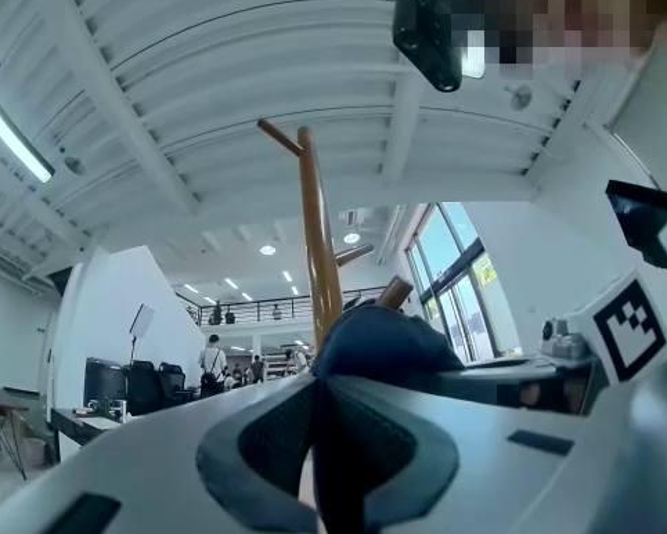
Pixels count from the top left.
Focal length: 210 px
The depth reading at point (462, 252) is four hundred twenty-one centimetres.
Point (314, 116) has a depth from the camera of one hundred thirty-nine centimetres.
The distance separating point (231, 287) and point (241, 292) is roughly thirty-seven centimetres.
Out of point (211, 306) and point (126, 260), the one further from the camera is point (211, 306).
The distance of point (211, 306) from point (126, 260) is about three hundred eighty-two centimetres.
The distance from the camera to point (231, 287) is six hundred twenty-five centimetres.
